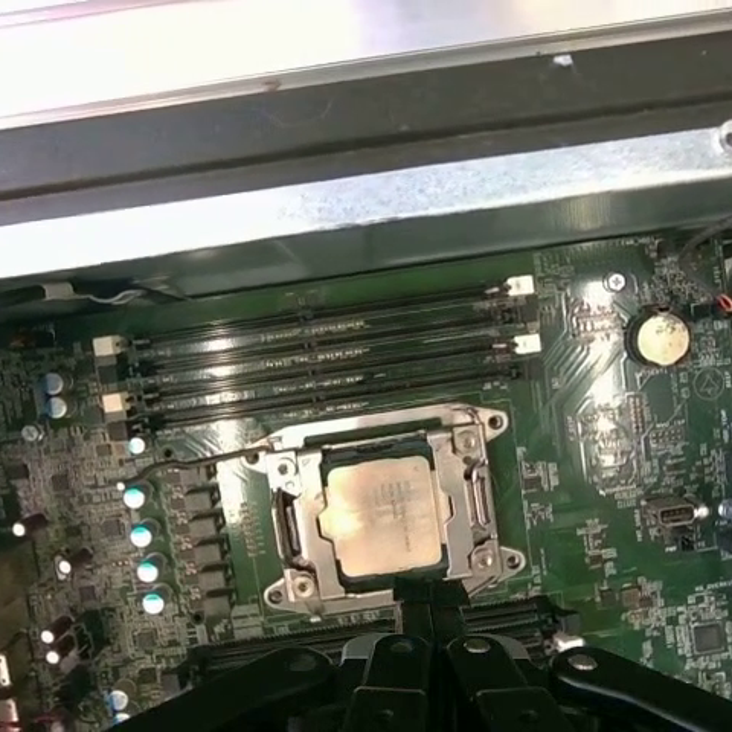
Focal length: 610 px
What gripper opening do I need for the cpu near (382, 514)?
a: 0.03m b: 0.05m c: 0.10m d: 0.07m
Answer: b
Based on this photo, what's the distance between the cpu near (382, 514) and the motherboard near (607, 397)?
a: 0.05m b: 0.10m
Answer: b
